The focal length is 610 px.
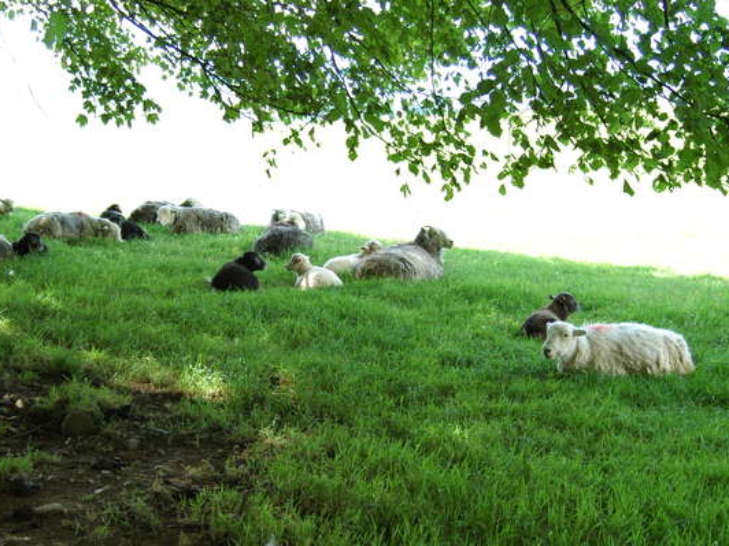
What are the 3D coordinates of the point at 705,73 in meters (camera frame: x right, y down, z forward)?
(2.15, -1.27, 3.82)

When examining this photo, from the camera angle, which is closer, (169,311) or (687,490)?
(687,490)

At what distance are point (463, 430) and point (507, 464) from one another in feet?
2.12

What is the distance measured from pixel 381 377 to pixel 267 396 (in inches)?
50.8

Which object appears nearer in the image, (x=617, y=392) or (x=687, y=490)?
(x=687, y=490)

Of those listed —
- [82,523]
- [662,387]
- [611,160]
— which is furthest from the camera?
[662,387]

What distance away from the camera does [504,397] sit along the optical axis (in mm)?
5993

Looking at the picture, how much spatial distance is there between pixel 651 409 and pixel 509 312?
3977 millimetres

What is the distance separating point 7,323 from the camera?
6836 millimetres

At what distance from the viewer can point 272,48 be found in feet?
17.3

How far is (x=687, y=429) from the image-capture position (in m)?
5.42

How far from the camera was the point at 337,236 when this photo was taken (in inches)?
801

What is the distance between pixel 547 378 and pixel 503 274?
7173 mm

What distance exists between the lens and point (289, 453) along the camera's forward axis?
4.50 meters

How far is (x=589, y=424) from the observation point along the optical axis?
536cm

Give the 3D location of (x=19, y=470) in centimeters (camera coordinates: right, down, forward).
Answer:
(-232, 133, 414)

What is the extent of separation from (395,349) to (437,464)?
3.00 metres

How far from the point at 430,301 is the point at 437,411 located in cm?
451

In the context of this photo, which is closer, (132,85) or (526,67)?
(526,67)

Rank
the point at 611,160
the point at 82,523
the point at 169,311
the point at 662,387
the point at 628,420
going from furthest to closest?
the point at 169,311, the point at 662,387, the point at 628,420, the point at 611,160, the point at 82,523

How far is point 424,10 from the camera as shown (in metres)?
6.33

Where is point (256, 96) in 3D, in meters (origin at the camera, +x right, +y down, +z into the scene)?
(-1.11, -1.83, 6.31)

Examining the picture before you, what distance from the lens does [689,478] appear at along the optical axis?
4.43m
